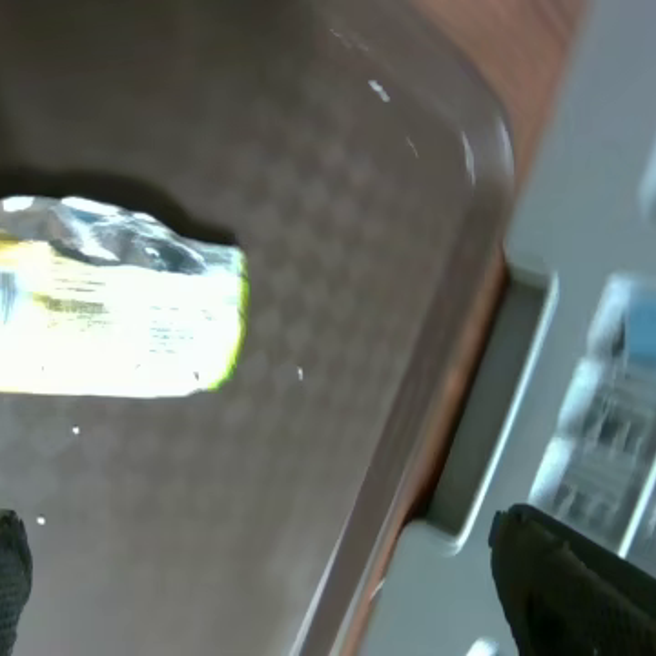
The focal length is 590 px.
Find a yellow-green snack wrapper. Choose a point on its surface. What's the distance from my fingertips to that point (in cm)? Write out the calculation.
Where the fingertips would meet: pixel (249, 539), depth ≈ 9.5 cm
Yellow-green snack wrapper: pixel (35, 294), depth ≈ 15.4 cm
Forward = object depth − fingertip depth = 15.4 − 9.5 = 5.9 cm
Right of the fingertips ≈ -5.6 cm
Down from the fingertips ≈ -4.3 cm
Distance = √(forward² + right² + down²) = √(5.9² + (-5.6)² + (-4.3)²) = 9.2 cm
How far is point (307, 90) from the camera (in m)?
0.213
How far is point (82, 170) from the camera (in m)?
0.174
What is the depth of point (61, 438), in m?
0.192
